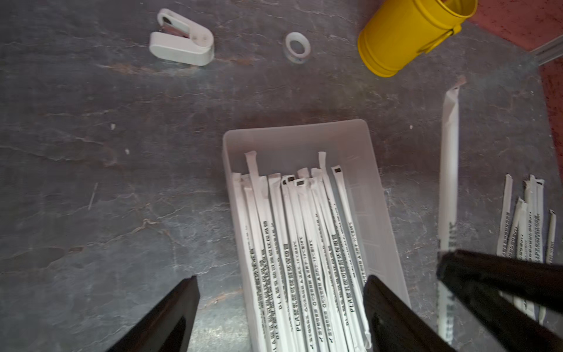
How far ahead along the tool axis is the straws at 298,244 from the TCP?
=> 11.9 centimetres.
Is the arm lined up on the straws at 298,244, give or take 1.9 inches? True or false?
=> False
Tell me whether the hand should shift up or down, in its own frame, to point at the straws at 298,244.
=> Down.
